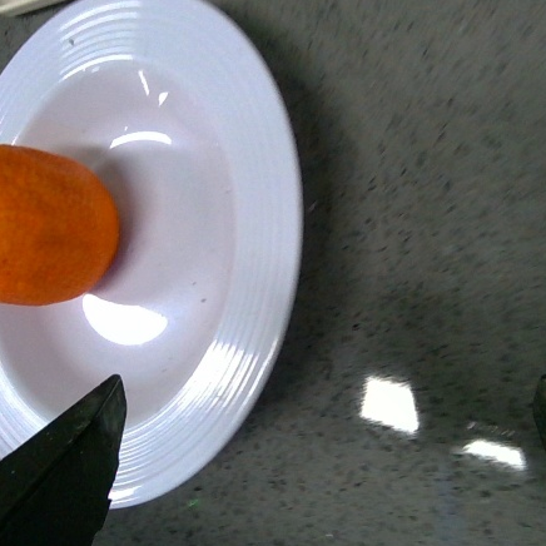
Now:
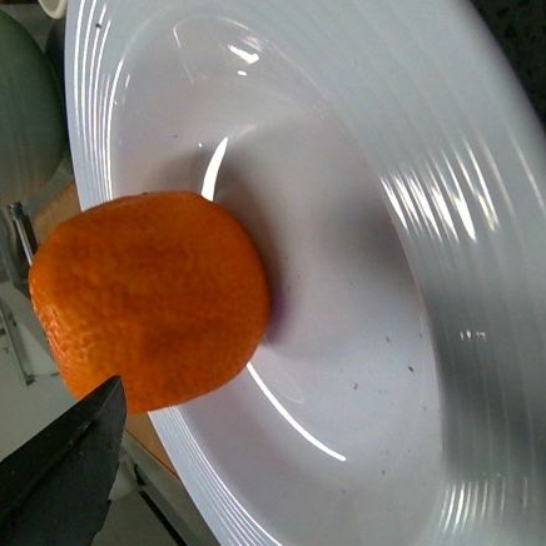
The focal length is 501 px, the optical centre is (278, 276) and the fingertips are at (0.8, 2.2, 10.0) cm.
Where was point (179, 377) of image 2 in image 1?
[45, 273]
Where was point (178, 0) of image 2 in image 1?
[148, 59]
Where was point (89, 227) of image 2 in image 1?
[21, 152]
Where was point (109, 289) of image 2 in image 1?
[29, 193]
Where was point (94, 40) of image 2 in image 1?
[61, 48]
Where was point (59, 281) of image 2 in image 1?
out of view
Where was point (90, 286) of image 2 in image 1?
[16, 186]
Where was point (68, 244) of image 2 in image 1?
[3, 156]
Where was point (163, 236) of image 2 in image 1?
[71, 179]
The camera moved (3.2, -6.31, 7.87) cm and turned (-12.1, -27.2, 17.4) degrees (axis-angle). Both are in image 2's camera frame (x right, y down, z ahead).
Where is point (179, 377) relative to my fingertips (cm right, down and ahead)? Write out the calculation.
Same point in image 1: (45, 273)
Lens distortion: small
Without the rotation = (45, 273) rotated by (12.1, 27.2, -17.4) degrees = (287, 201)
Parallax in y = 201 − 377 = -176 px
Pixels from centre = 201 − 276 = -75 px
Depth = (focal length × move down − pixels from centre × move ahead) / parallax = (501 × (-6.31) − (-75) × 7.87) / (-176) = (-3161.31 − (-590.25)) / (-176) = -2571.06 / (-176) = 14.6 cm
Right of the camera = (x − centre x) × depth / focal length = (179 − 278) × 14.6 / 501 = -2.9 cm
Down from the camera = (y − centre y) × depth / focal length = (377 − 276) × 14.6 / 501 = 2.9 cm
Offset = (right, down, depth) − fingertips = (-2.9, 2.9, 14.6) − (0.8, 2.2, 10.0) = (-3.7, 0.7, 4.6) cm
Would closing now pinch that exact spot? no
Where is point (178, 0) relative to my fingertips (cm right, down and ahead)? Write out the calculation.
Same point in image 1: (148, 59)
Lens distortion: small
Without the rotation = (148, 59) rotated by (12.1, 27.2, -17.4) degrees = (305, -51)
Parallax in x = 305 − 178 = 127 px
Pixels from centre = 305 − 278 = 27 px
Depth = (focal length × move right − pixels from centre × move ahead) / parallax = (501 × 3.2 − 27 × 7.87) / 127 = (1603.2 − 212.49) / 127 = 1390.71 / 127 = 11.0 cm
Right of the camera = (x − centre x) × depth / focal length = (178 − 278) × 11.0 / 501 = -2.2 cm
Down from the camera = (y − centre y) × depth / focal length = (0 − 276) × 11.0 / 501 = -6.1 cm
Offset = (right, down, depth) − fingertips = (-2.2, -6.1, 11.0) − (0.8, 2.2, 10.0) = (-3.0, -8.3, 1.0) cm
Would closing now pinch that exact spot? no
